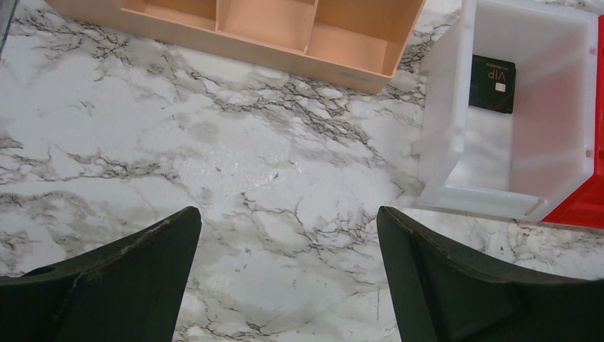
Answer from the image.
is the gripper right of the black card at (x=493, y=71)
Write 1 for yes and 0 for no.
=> 0
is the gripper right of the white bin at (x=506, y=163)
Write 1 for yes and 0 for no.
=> 0
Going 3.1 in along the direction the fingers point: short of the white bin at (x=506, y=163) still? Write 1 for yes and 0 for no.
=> 1
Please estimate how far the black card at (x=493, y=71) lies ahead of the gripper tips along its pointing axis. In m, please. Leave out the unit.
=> 0.211
